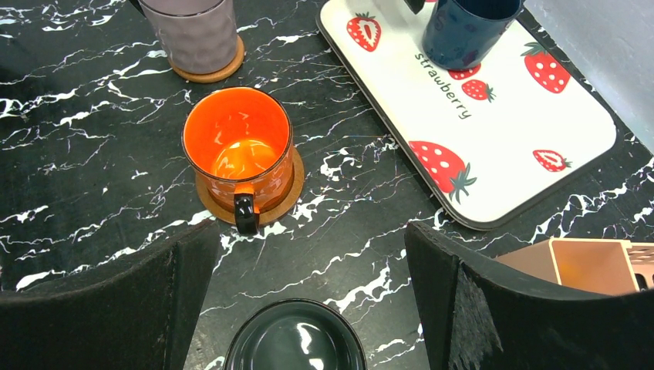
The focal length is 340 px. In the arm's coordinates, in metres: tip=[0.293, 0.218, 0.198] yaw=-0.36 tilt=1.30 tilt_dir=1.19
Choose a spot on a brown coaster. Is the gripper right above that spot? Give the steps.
Brown coaster: at (203, 79)
Going straight down, the gripper lands at: (301, 287)
Offset right in the image ≈ -0.119 m
Offset up in the image ≈ 0.229 m
Image right, in the arm's axes = (cos(yaw), sin(yaw)) = (cos(-0.36), sin(-0.36)) = (0.936, -0.352)
Image up, in the arm's axes = (-sin(yaw), cos(yaw)) = (0.352, 0.936)
Move = offset right · image right + offset up · image up = -0.119 · (0.936, -0.352) + 0.229 · (0.352, 0.936) = (-0.031, 0.256) m
Target = tip + move = (0.293, 0.218) + (-0.031, 0.256) = (0.262, 0.474) m
Distance to move = √((-0.031)² + 0.256²) = 0.258 m
Lined up (within 0.02 m)? 0.258 ≥ 0.02, so no
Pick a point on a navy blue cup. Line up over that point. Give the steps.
Navy blue cup: at (469, 23)
Going straight down, the gripper lands at: (301, 287)
Offset right in the image ≈ 0.171 m
Offset up in the image ≈ 0.261 m
Image right, in the arm's axes = (cos(yaw), sin(yaw)) = (cos(-0.36), sin(-0.36)) = (0.936, -0.352)
Image up, in the arm's axes = (-sin(yaw), cos(yaw)) = (0.352, 0.936)
Move = offset right · image right + offset up · image up = 0.171 · (0.936, -0.352) + 0.261 · (0.352, 0.936) = (0.252, 0.184) m
Target = tip + move = (0.293, 0.218) + (0.252, 0.184) = (0.545, 0.402) m
Distance to move = √(0.252² + 0.184²) = 0.312 m
Lined up before the move (within 0.02 m)? 0.312 ≥ 0.02, so no
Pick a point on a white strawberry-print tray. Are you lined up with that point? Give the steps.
White strawberry-print tray: at (500, 126)
Going straight down, the gripper lands at: (301, 287)
Offset right in the image ≈ 0.235 m
Offset up in the image ≈ 0.187 m
Image right, in the arm's axes = (cos(yaw), sin(yaw)) = (cos(-0.36), sin(-0.36)) = (0.936, -0.352)
Image up, in the arm's axes = (-sin(yaw), cos(yaw)) = (0.352, 0.936)
Move = offset right · image right + offset up · image up = 0.235 · (0.936, -0.352) + 0.187 · (0.352, 0.936) = (0.286, 0.092) m
Target = tip + move = (0.293, 0.218) + (0.286, 0.092) = (0.579, 0.310) m
Distance to move = √(0.286² + 0.092²) = 0.300 m
Lined up (within 0.02 m)? 0.300 ≥ 0.02, so no
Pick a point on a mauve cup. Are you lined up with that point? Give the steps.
Mauve cup: at (193, 23)
Going straight down, the gripper lands at: (301, 287)
Offset right in the image ≈ -0.110 m
Offset up in the image ≈ 0.229 m
Image right, in the arm's axes = (cos(yaw), sin(yaw)) = (cos(-0.36), sin(-0.36)) = (0.936, -0.352)
Image up, in the arm's axes = (-sin(yaw), cos(yaw)) = (0.352, 0.936)
Move = offset right · image right + offset up · image up = -0.110 · (0.936, -0.352) + 0.229 · (0.352, 0.936) = (-0.022, 0.253) m
Target = tip + move = (0.293, 0.218) + (-0.022, 0.253) = (0.271, 0.471) m
Distance to move = √((-0.022)² + 0.253²) = 0.254 m
Lined up (within 0.02 m)? 0.254 ≥ 0.02, so no
